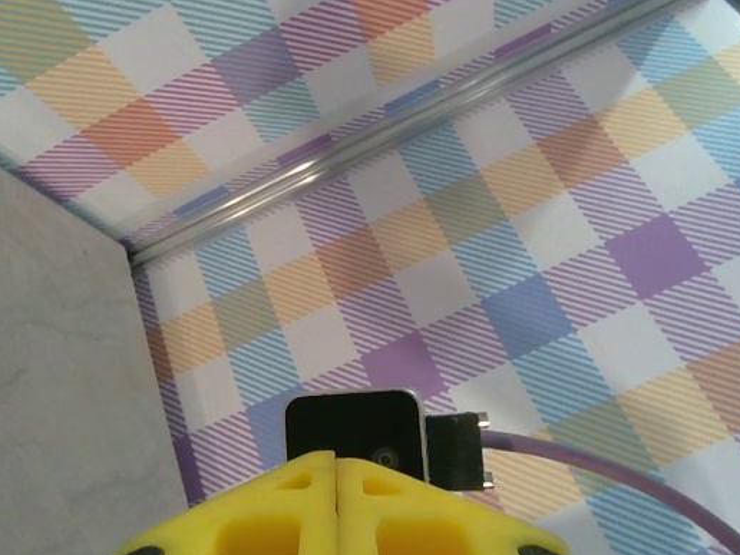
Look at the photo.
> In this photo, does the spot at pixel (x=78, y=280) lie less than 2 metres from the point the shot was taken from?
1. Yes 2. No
1.
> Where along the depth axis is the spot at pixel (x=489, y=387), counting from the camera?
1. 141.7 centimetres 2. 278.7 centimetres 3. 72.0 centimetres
3.
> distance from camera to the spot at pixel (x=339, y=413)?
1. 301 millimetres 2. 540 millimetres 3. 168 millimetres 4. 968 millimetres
3.
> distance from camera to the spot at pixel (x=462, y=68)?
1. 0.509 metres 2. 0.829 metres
2.
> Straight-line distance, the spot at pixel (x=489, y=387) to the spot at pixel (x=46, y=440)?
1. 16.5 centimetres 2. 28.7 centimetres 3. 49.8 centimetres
3.
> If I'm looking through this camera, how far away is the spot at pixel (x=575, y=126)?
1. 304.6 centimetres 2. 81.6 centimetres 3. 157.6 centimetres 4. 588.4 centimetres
2.
